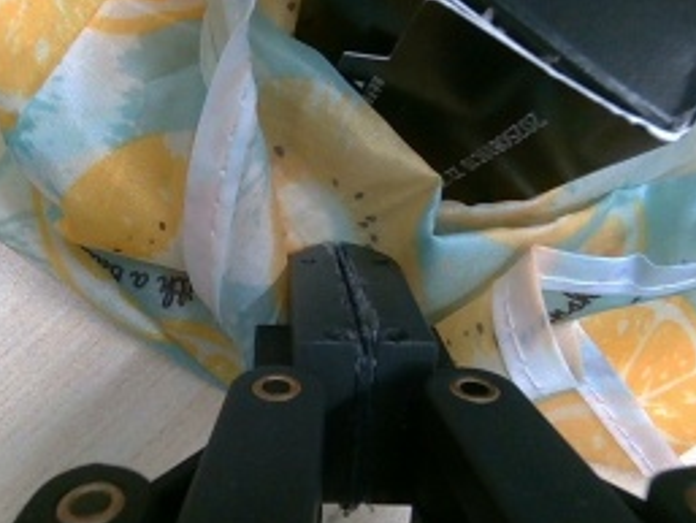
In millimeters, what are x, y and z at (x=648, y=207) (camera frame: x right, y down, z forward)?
(61, -11, 126)

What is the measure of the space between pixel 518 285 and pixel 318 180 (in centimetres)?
4.5

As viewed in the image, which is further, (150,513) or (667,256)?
(667,256)

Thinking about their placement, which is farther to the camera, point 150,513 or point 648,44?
point 648,44

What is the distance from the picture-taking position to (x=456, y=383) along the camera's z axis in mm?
74

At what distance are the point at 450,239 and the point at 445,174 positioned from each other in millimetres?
13

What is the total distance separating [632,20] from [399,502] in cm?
7.6

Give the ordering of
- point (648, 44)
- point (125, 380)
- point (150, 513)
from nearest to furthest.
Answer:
point (150, 513)
point (648, 44)
point (125, 380)

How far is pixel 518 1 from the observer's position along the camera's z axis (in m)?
0.084

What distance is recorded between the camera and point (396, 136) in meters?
0.111

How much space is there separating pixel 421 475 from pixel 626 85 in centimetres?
6.1

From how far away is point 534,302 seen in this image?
115 mm

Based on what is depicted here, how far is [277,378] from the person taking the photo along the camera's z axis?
7.1 centimetres

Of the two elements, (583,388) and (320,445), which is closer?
(320,445)

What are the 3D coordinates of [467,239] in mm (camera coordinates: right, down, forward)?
(23, -4, 116)

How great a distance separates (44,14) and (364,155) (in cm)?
6.3

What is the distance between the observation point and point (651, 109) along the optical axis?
0.087m

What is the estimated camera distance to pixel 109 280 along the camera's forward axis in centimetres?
10.6

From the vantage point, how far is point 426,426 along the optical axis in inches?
2.86

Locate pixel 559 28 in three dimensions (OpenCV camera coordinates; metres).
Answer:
(0.029, -0.033, 0.085)

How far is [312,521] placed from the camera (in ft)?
0.168

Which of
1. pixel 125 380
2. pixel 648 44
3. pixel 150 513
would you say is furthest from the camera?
pixel 125 380

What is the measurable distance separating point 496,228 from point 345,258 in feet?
0.122
